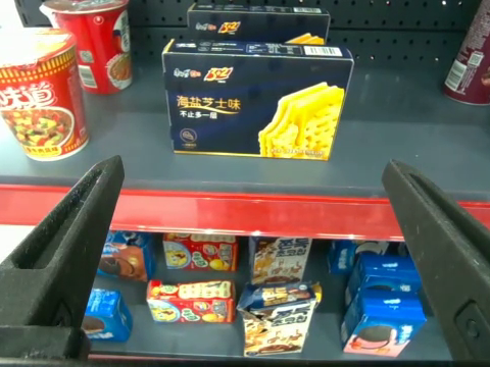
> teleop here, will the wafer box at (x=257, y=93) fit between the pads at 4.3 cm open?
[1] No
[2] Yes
[1]
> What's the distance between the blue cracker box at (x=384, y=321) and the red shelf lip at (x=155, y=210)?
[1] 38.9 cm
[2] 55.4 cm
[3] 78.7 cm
[1]
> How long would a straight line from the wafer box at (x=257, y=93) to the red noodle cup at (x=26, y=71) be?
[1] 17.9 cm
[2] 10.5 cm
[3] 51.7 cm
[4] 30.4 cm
[1]
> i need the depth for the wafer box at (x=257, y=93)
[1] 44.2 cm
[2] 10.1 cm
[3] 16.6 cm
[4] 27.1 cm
[4]
